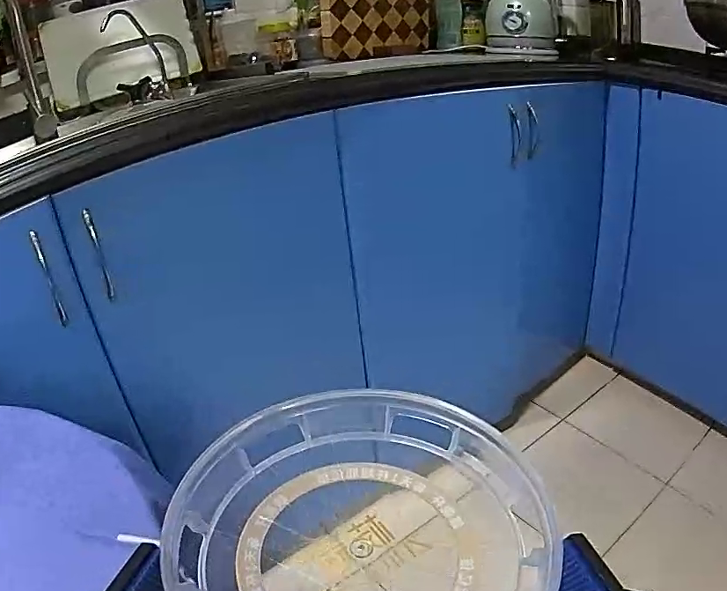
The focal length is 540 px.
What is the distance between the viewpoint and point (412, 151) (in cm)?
78.0

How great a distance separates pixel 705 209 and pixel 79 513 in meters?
1.162

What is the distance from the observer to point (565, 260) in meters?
1.143

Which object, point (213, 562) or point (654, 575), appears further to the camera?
point (654, 575)

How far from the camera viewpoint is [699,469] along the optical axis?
3.238 ft

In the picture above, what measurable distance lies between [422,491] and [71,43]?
1.031m

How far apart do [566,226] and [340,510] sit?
1094mm

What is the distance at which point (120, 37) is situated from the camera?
864 mm

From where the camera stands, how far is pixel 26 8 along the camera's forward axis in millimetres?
727

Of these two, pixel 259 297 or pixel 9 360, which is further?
pixel 259 297

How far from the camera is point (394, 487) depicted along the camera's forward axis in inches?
4.83

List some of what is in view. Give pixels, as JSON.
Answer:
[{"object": "clear lid", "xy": [363, 557]}]

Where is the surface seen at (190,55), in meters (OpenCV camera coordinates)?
(-0.332, -0.487, 0.959)

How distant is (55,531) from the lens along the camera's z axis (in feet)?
0.923

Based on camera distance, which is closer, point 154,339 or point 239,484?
point 239,484

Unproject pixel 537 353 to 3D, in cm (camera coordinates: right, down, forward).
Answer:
(39.7, 12.4, 118.9)

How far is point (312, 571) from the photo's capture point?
4.23 inches

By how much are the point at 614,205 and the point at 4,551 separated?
1.264m
